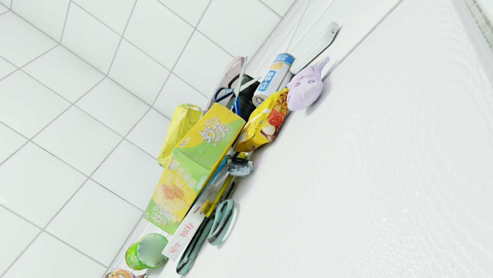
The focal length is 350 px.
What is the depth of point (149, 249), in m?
0.789
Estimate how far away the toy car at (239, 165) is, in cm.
59.3
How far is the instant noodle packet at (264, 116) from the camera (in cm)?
62.8
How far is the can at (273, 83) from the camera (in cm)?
76.2
